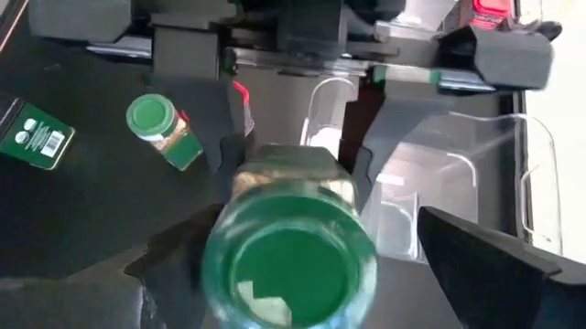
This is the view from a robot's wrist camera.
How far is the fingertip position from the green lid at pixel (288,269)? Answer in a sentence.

Right now, the green lid at pixel (288,269) is 40 millimeters from the gripper tips.

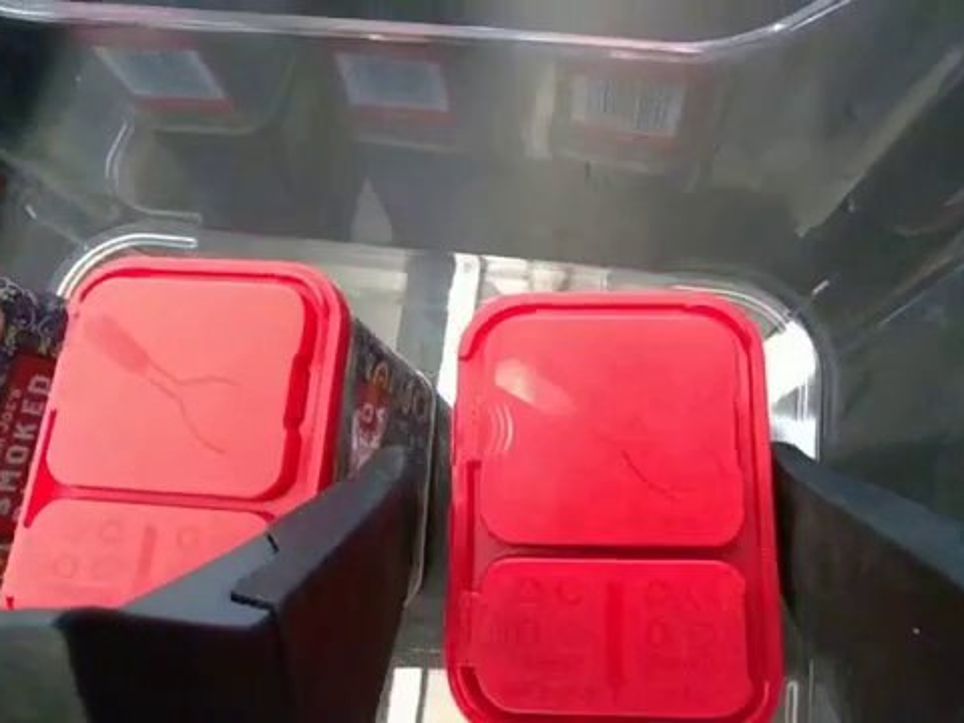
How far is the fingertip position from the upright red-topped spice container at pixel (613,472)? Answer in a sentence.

Right now, the upright red-topped spice container at pixel (613,472) is 15 millimeters from the gripper tips.

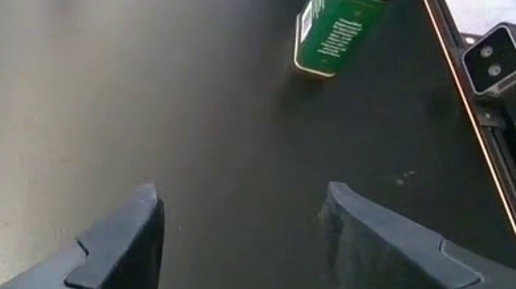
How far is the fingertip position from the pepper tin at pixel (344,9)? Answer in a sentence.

Right now, the pepper tin at pixel (344,9) is 202 millimeters from the gripper tips.

